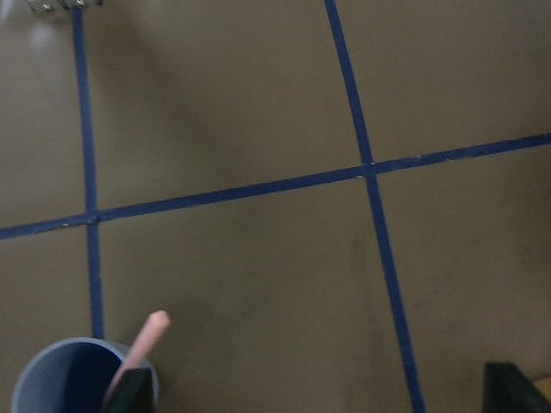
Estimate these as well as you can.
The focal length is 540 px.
1. How far back from the lens is pixel (301, 121)?
0.481 metres.
2. How far back from the lens is pixel (365, 160)?
0.471 metres.
3. How far back from the lens is pixel (376, 25)?
0.499 metres.
4. How far back from the lens is pixel (518, 364)?
0.431 metres.
